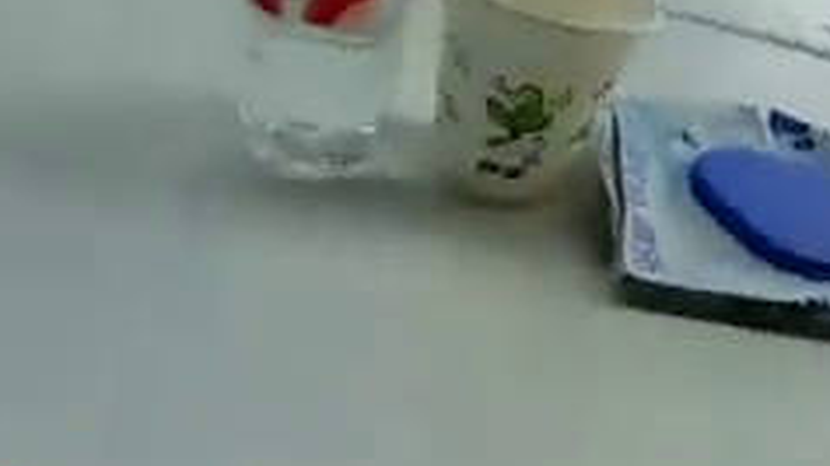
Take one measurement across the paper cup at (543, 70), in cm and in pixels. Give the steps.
Actual span ≈ 5.7 cm
Opposite edges: (443, 64), (617, 76)
Apparent span = √((617 − 443)² + (76 − 64)²) = 174 px
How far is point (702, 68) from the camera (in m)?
0.389
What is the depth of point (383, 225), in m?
0.252
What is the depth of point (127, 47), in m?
0.296
